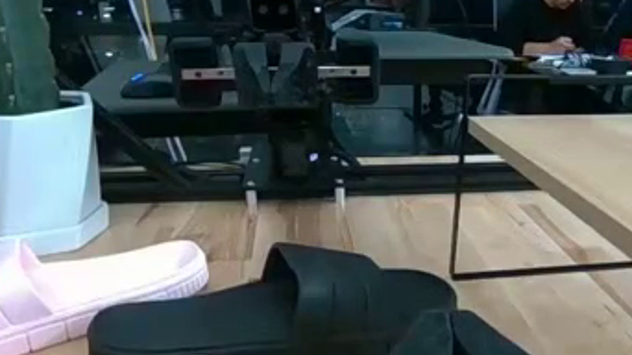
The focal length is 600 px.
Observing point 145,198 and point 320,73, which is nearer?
point 320,73

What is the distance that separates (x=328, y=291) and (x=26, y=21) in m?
0.397

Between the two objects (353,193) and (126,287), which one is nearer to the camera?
(126,287)

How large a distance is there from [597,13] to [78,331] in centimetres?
317.7

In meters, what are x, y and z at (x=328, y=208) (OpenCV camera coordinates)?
(0.017, 0.037, 0.723)

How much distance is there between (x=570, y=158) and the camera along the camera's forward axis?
1.201ft

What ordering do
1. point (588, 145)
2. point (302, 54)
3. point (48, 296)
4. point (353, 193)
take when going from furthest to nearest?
point (353, 193) → point (302, 54) → point (48, 296) → point (588, 145)

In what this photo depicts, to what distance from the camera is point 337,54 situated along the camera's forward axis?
589 mm

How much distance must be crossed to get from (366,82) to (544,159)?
0.267 meters

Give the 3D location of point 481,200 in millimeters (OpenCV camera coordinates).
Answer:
(207, 28, 729)

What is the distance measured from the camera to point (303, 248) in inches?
17.79

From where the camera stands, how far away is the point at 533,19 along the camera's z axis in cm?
303.6

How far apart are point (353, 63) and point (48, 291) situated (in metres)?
0.330

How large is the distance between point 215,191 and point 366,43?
0.280m

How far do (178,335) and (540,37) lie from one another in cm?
302.8

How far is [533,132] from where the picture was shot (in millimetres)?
433

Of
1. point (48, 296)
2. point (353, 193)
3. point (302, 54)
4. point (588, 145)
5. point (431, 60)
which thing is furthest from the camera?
point (431, 60)

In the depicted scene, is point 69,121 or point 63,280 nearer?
point 63,280

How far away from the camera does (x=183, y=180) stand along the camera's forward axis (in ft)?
2.495

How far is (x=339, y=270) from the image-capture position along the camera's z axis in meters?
0.417

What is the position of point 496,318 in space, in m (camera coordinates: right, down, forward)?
(0.144, 0.113, 0.457)

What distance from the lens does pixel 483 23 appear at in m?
3.347

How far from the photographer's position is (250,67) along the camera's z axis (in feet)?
1.932
